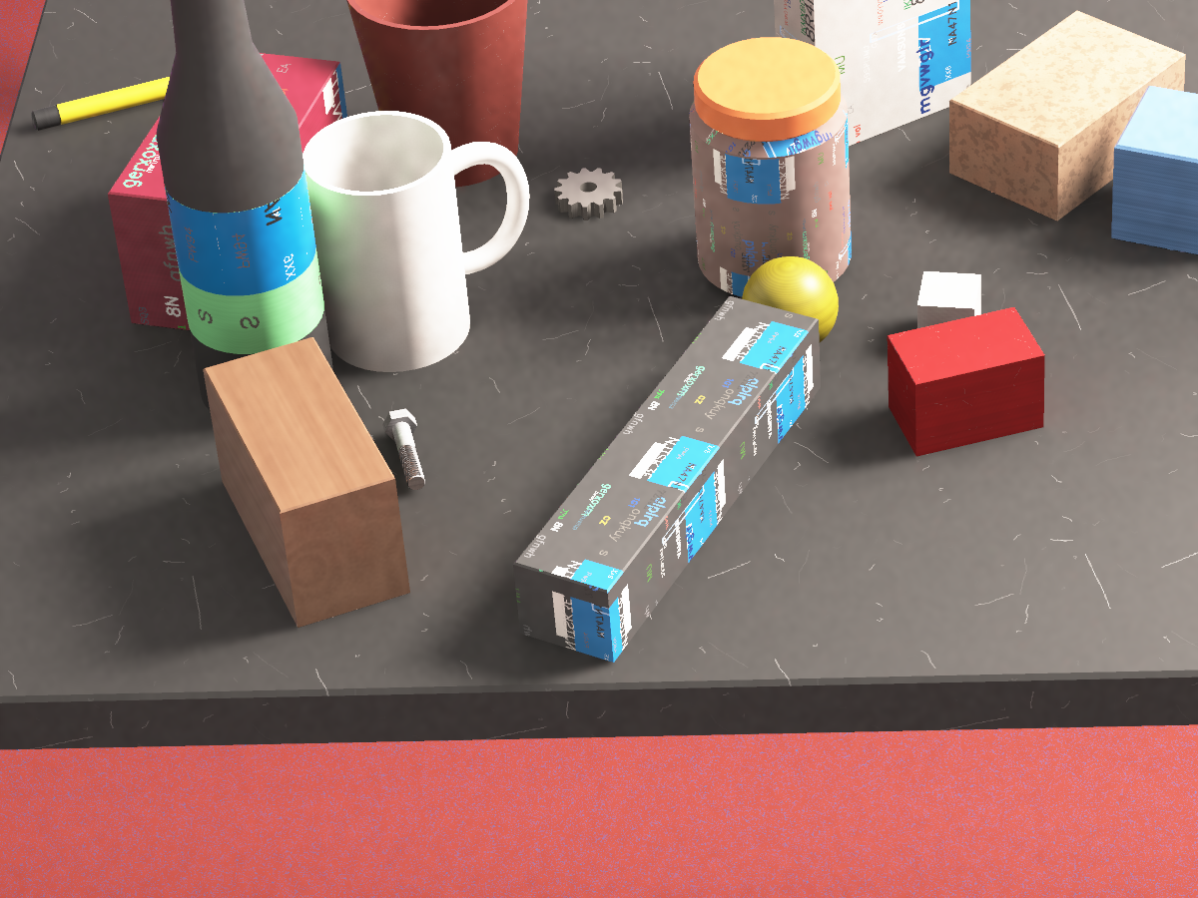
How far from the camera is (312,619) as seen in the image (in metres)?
1.488

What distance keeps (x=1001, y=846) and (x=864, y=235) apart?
963 millimetres

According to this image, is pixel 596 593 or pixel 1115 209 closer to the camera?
pixel 596 593

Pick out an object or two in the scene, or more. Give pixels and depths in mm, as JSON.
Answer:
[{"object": "jar", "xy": [769, 160], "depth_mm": 1582}, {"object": "bolt", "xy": [405, 445], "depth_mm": 1561}]

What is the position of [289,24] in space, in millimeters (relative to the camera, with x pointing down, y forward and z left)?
(-217, 1849, 158)

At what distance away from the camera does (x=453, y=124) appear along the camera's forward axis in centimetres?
169.8

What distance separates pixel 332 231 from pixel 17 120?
0.942 ft

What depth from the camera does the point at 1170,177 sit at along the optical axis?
162.4 centimetres

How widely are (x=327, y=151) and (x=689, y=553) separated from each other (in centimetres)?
25.7

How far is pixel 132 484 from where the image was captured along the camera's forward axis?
156.8 centimetres

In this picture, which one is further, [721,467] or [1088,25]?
[1088,25]

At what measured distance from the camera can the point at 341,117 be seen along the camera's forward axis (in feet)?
5.564

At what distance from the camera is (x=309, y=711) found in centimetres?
146.4

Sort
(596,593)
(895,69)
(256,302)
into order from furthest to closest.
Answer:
1. (895,69)
2. (256,302)
3. (596,593)

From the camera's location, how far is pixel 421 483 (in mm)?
1547

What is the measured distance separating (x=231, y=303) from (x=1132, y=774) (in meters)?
1.208

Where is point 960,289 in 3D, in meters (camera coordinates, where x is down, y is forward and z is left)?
(-0.070, 1.595, -0.159)

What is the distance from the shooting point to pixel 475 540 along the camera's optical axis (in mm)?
1524
